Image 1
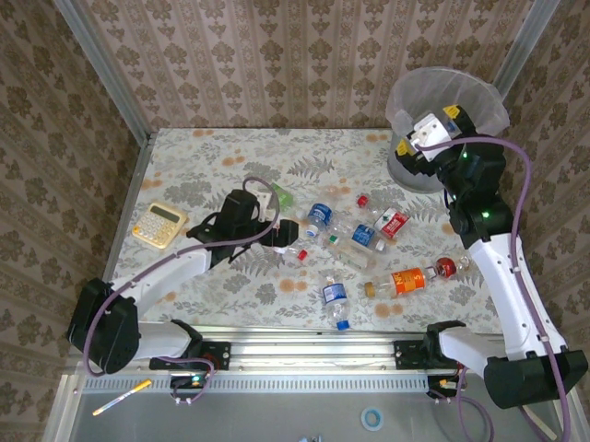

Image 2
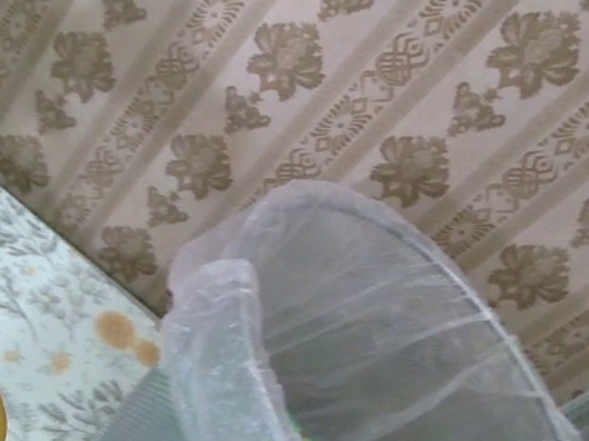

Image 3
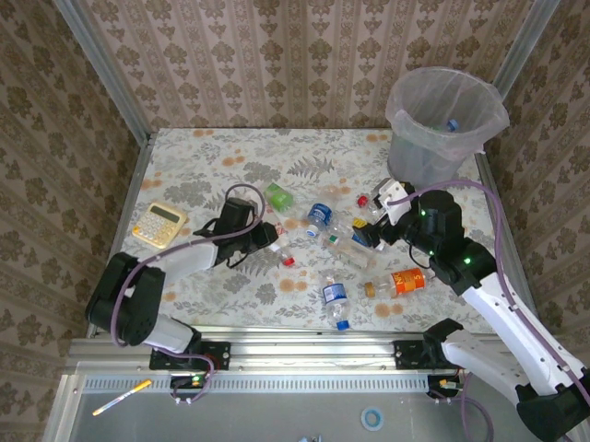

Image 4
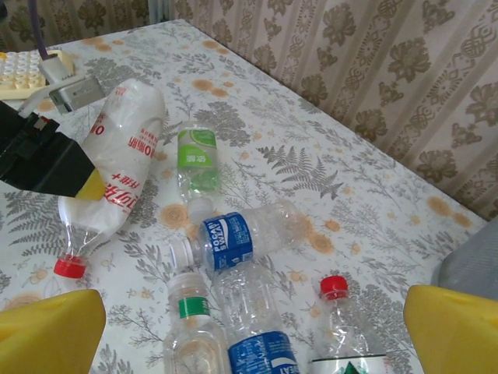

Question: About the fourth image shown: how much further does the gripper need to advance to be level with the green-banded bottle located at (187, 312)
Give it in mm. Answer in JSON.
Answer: {"estimate_mm": 148}

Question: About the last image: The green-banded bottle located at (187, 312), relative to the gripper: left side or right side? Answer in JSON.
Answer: {"estimate": "left"}

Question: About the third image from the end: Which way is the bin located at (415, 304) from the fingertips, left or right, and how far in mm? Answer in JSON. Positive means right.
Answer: {"right_mm": 93}

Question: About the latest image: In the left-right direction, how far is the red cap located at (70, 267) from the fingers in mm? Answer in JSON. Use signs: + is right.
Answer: {"right_mm": -190}

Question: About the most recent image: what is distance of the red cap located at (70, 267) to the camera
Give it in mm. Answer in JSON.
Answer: {"estimate_mm": 317}

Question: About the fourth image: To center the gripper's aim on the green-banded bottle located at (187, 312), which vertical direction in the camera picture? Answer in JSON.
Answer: {"estimate": "down"}

